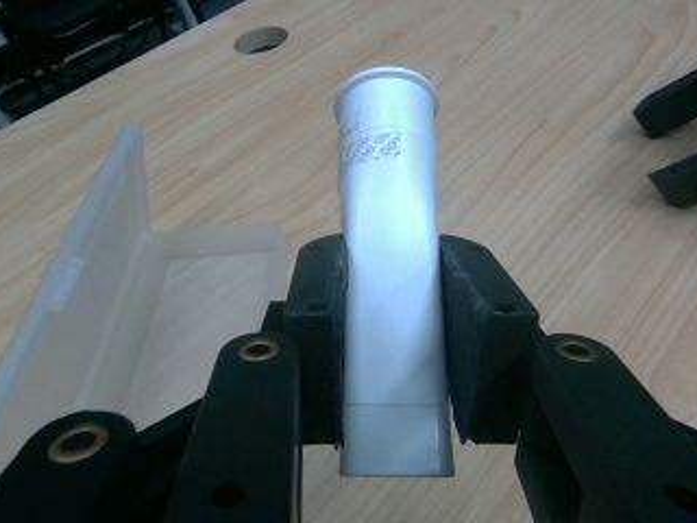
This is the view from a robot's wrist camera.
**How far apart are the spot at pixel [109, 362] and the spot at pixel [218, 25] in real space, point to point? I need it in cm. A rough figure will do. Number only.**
37

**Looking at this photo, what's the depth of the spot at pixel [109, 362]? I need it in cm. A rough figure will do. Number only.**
21

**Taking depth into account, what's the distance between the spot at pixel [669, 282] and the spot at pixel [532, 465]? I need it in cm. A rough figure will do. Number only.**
18

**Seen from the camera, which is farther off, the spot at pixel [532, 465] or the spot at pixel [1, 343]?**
spot at pixel [1, 343]

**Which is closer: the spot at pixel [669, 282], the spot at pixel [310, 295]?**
spot at pixel [310, 295]

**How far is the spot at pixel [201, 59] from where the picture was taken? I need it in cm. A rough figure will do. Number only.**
41

